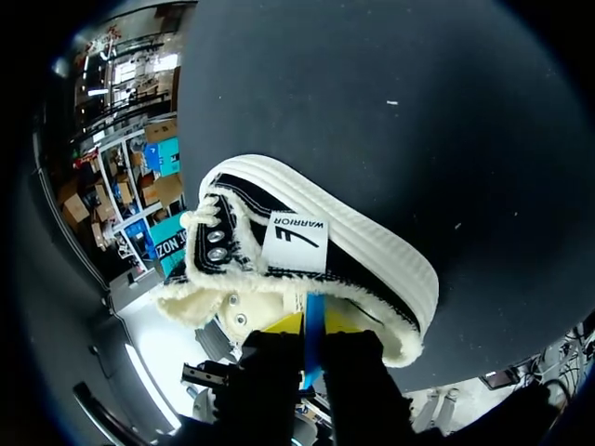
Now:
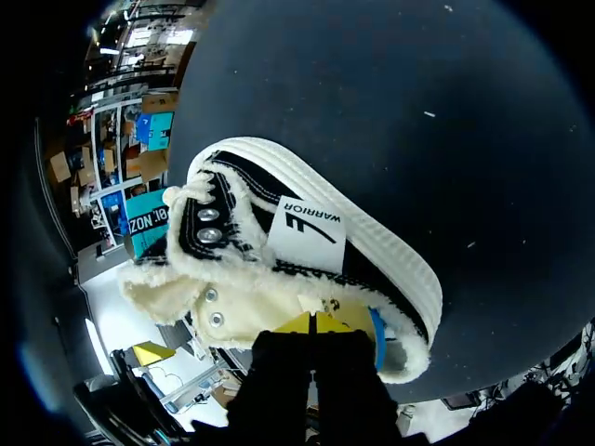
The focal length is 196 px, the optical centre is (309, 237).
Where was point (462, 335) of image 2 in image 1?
[469, 317]
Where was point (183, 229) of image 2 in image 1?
[197, 252]
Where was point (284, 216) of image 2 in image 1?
[274, 229]
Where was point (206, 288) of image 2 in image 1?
[229, 294]
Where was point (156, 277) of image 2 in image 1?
[180, 291]
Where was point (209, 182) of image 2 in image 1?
[215, 205]
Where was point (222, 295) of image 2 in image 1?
[243, 298]
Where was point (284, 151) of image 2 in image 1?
[276, 165]
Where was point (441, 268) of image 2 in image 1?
[434, 254]
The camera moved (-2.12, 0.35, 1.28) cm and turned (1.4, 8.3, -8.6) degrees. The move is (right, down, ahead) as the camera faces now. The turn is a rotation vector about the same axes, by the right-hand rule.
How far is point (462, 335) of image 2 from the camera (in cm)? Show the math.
Same point in image 1: (469, 317)
Lens distortion: too large to triangulate
Depth ≈ 9.4 cm
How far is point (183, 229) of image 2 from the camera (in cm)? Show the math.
Same point in image 1: (197, 252)
Lens distortion: too large to triangulate
Depth ≈ 7.4 cm
